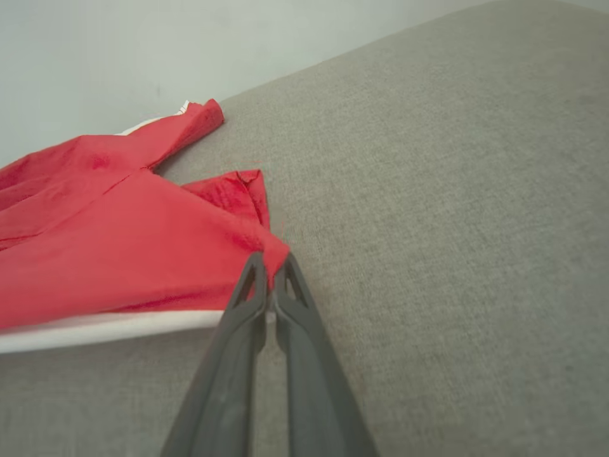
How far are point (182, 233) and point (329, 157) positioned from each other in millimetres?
105

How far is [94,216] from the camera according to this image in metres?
0.21

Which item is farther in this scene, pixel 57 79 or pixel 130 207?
pixel 57 79

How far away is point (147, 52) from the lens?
45.8 cm

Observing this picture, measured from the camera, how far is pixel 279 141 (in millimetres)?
239

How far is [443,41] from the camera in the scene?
0.29m

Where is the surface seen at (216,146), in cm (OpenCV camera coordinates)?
(-7.6, -7.1, 26.7)

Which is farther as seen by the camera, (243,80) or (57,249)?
(243,80)

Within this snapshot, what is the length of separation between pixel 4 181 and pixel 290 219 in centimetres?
32.4

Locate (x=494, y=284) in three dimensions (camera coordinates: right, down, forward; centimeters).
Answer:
(7.5, 2.2, 12.4)

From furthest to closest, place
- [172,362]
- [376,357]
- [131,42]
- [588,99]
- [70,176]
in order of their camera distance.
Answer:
[131,42] > [70,176] > [588,99] > [172,362] > [376,357]

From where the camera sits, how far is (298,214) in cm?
17.9

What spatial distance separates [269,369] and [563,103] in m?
0.22

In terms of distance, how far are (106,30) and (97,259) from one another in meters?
0.43

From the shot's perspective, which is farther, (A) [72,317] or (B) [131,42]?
(B) [131,42]

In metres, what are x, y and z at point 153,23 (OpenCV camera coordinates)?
(-0.214, -0.290, 0.438)

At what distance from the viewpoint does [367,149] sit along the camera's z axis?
0.662 feet

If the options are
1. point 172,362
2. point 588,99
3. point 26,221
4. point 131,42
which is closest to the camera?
point 172,362

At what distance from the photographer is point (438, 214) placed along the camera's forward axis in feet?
0.50

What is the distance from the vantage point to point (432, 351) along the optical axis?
0.376ft

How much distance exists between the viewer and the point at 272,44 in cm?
47.5

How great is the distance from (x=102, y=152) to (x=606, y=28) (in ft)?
1.41
